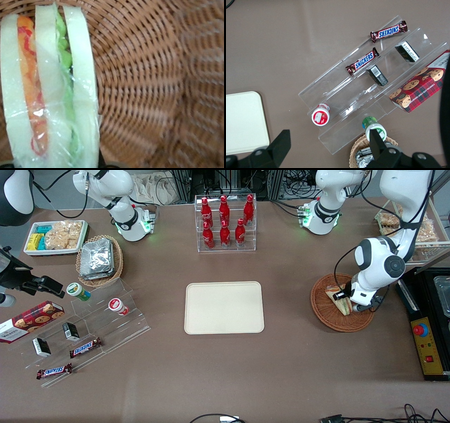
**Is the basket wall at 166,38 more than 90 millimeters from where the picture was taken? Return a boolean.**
true

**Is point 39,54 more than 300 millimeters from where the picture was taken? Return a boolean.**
false

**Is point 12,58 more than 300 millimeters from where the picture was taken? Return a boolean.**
false

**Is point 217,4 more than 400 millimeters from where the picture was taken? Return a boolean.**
false

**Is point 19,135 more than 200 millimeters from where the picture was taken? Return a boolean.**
false

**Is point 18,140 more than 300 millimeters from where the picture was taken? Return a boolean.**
false

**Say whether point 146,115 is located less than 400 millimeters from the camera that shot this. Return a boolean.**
true

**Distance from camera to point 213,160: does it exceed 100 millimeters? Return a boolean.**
true

